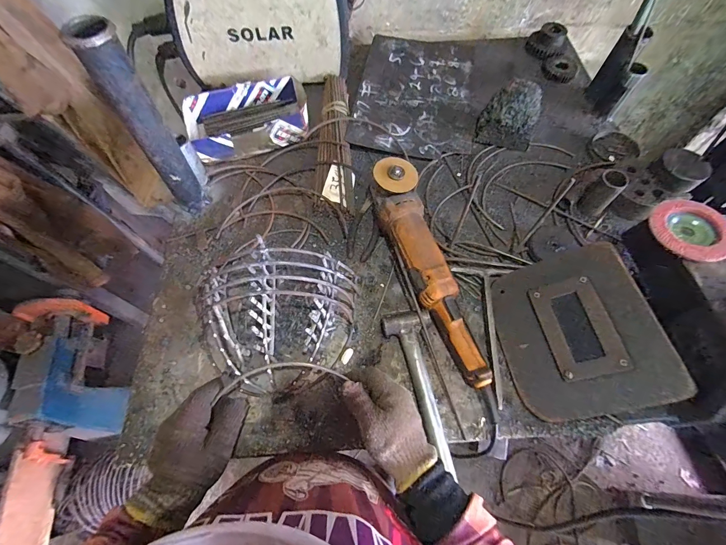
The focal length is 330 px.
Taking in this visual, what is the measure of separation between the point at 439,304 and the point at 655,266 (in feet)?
0.987

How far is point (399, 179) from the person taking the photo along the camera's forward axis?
0.541 m

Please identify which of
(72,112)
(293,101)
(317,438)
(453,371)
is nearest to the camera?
(317,438)

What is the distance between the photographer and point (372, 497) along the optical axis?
34.6 centimetres

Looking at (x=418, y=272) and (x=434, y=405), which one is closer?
(x=434, y=405)

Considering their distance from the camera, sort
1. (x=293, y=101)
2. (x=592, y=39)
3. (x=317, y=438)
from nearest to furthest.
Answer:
(x=317, y=438) → (x=293, y=101) → (x=592, y=39)

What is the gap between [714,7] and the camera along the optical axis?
0.833 m

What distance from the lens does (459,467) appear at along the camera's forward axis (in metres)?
1.169

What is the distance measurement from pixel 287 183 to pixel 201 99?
10.36 inches

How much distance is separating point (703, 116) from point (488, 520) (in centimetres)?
149.8

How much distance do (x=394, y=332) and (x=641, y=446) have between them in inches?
51.90

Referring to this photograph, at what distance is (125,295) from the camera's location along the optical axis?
4.106 feet

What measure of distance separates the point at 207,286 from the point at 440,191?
0.447m

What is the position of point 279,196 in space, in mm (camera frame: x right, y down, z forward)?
(-159, -146, 636)

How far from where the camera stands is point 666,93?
41.04 inches

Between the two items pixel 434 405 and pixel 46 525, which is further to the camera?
pixel 46 525

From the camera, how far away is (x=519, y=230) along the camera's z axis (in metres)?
0.601

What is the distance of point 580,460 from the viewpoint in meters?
1.194

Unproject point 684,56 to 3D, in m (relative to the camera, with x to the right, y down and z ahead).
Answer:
(0.908, -0.611, 0.938)

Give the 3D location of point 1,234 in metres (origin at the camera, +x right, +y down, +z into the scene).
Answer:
(-0.848, -0.090, 0.779)

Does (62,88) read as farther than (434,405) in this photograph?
Yes

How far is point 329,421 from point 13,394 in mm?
1038

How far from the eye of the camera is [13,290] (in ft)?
4.072
